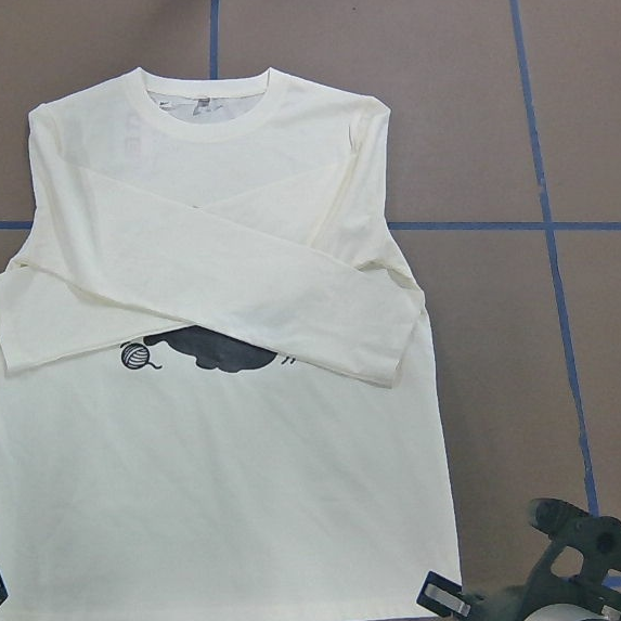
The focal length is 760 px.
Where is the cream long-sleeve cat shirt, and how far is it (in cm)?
(205, 324), 84.9 cm
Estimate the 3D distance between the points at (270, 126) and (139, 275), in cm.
25.6
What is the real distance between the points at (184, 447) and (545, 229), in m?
0.497
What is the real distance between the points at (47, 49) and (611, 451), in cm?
83.1
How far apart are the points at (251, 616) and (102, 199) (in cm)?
49.4
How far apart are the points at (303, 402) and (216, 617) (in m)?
0.236
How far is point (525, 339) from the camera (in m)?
0.855
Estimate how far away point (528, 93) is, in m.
0.976
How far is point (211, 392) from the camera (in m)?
0.825
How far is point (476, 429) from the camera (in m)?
0.817
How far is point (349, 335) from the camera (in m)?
0.847
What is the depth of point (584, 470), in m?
0.800
